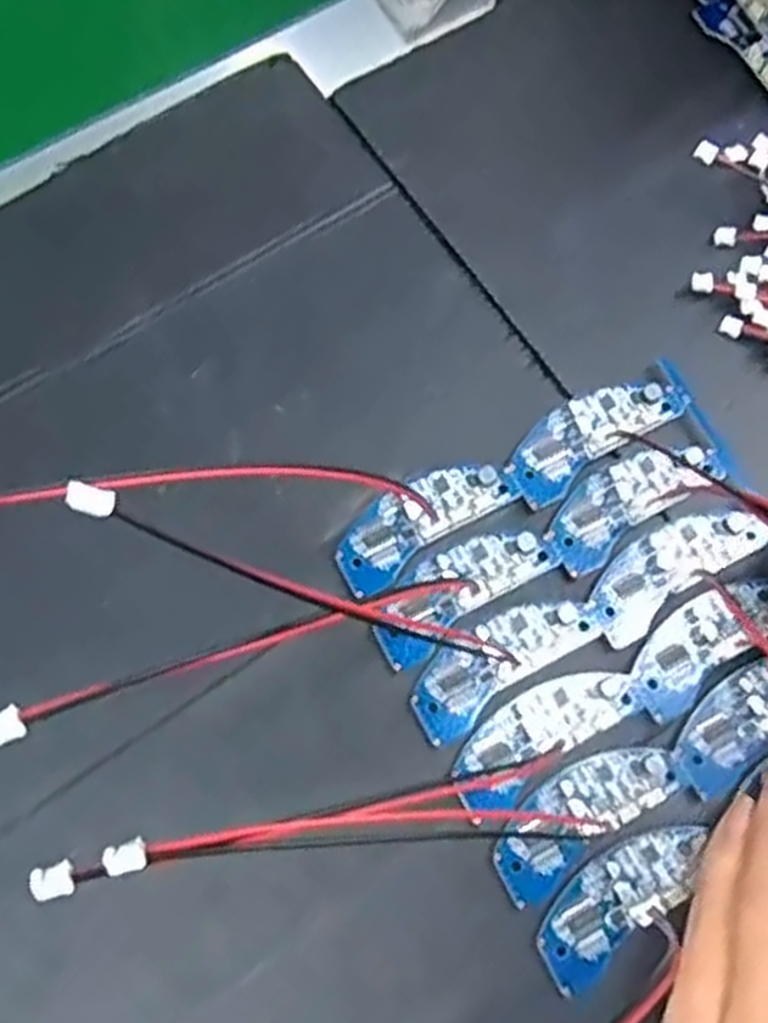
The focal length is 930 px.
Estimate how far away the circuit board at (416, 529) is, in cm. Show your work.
Edges: (345, 584), (505, 472)
Real size ~ 6.5 cm
Apparent size = sqrt((505 - 345)**2 + (584 - 472)**2) = 195 px
Distance = focal length * real size / apparent size = 930 * 6.5 / 195 = 31.0 cm
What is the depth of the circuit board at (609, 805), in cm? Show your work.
Edges: (500, 882), (661, 748)
Real size ~ 6.3 cm
Apparent size = sqrt((661 - 500)**2 + (882 - 748)**2) = 209 px
Distance = focal length * real size / apparent size = 930 * 6.3 / 209 = 28.0 cm
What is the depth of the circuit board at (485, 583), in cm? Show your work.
Edges: (382, 653), (543, 538)
Real size ~ 6.4 cm
Apparent size = sqrt((543 - 382)**2 + (653 - 538)**2) = 198 px
Distance = focal length * real size / apparent size = 930 * 6.4 / 198 = 30.1 cm
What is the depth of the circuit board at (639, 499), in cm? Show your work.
Edges: (559, 565), (719, 447)
Real size ~ 6.6 cm
Apparent size = sqrt((719 - 559)**2 + (565 - 447)**2) = 199 px
Distance = focal length * real size / apparent size = 930 * 6.6 / 199 = 30.8 cm
